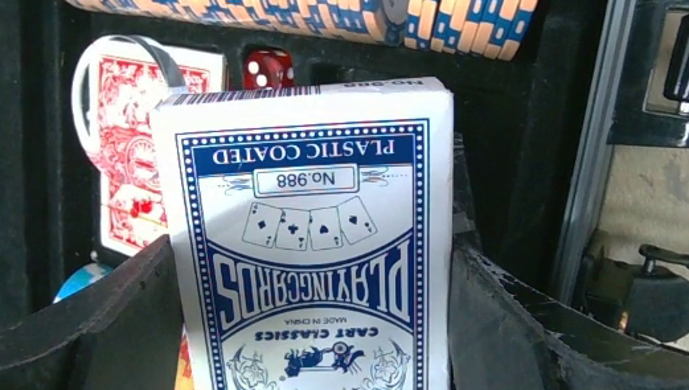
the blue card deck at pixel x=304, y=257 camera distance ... 10.6 centimetres
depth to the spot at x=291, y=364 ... 11.4 centimetres
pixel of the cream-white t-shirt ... Not in view
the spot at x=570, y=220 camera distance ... 12.6 centimetres
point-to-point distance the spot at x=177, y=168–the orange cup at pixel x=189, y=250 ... No orange cup in this image
